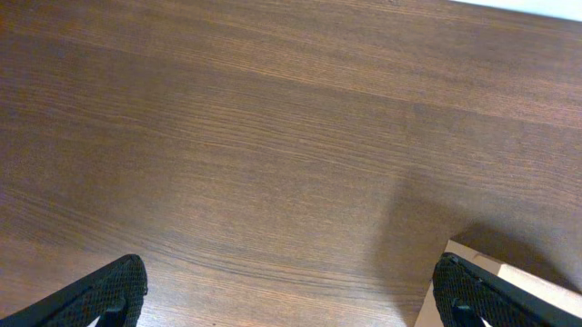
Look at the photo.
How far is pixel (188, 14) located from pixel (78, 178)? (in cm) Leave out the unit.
27.3
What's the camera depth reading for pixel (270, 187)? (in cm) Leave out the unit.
39.6
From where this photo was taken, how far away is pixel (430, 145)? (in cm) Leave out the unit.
39.7
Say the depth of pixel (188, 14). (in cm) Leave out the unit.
41.0
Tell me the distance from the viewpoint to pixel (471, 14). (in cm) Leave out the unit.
40.6
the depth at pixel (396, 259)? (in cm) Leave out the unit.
39.0
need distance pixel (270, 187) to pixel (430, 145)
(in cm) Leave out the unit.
22.3
